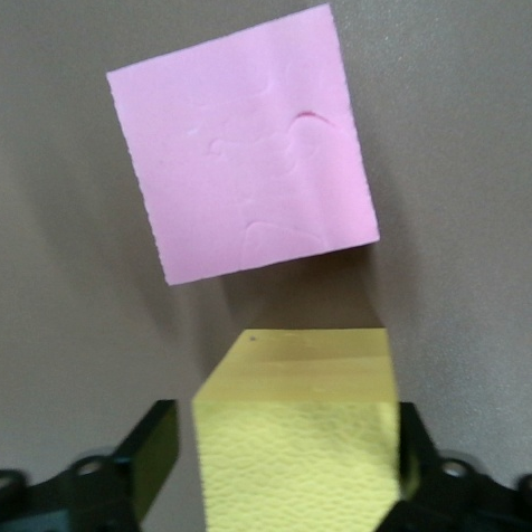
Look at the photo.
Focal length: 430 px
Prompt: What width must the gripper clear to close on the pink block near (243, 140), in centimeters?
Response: 6.0 centimeters

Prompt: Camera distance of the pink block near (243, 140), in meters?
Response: 0.113 meters

